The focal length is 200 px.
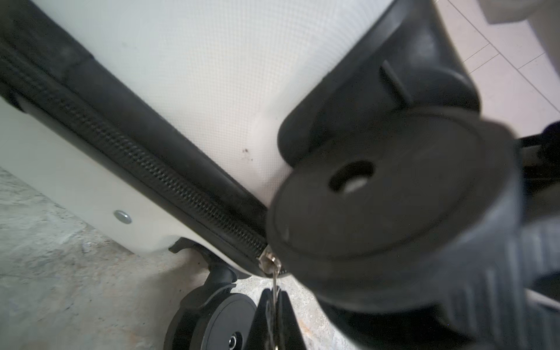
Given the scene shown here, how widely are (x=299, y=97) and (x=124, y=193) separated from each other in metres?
0.09

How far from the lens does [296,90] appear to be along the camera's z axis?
0.200 ft

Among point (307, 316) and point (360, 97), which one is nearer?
point (360, 97)

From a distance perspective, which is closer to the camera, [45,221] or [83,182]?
[83,182]

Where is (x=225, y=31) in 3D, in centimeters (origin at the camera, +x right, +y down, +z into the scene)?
(-1.3, -3.9, 5.3)

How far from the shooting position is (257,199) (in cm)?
9.0

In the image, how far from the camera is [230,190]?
0.09 metres

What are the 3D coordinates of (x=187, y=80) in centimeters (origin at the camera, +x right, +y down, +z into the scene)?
(-2.7, -3.1, 6.2)

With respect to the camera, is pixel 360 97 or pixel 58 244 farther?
pixel 58 244

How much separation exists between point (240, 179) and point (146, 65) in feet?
0.15

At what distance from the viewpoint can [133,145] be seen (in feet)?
0.24

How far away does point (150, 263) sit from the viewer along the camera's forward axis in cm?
15.4

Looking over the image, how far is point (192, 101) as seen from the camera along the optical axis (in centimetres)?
6.5

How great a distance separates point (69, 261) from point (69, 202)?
0.133 ft

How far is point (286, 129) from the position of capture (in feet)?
0.23

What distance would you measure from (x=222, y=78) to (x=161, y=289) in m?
0.15

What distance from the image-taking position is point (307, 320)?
0.23 meters

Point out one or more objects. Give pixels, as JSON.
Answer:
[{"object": "slider", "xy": [266, 260]}, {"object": "black corner wheel", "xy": [378, 206]}]
